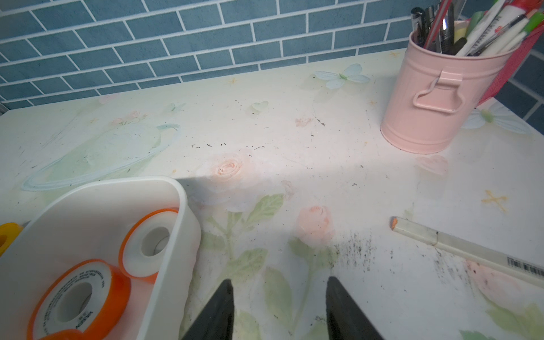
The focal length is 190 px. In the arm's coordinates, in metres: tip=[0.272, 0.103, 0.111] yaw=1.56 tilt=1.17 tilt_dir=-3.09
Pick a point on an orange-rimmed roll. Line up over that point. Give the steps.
Orange-rimmed roll: at (144, 243)
Spot straight below the gripper: (293, 315)
Error right in the picture ≈ -0.157 m
Error up in the picture ≈ 0.059 m
Picture right, in the arm's axes = (cos(yaw), sin(yaw)) = (cos(1.56), sin(1.56)) = (0.011, 1.000)
Picture up, in the arm's axes = (-sin(yaw), cos(yaw)) = (-1.000, 0.011)
Move = error right · picture right + error up · picture up = -0.157 · (0.011, 1.000) + 0.059 · (-1.000, 0.011) = (-0.061, -0.156) m
New position = tip + move = (0.272, 0.103) + (-0.061, -0.156) = (0.211, -0.053) m
Distance to move = √((-0.061)² + (-0.156)²) = 0.168 m
Lined up before moving (within 0.02 m)? 0.168 ≥ 0.02, so no
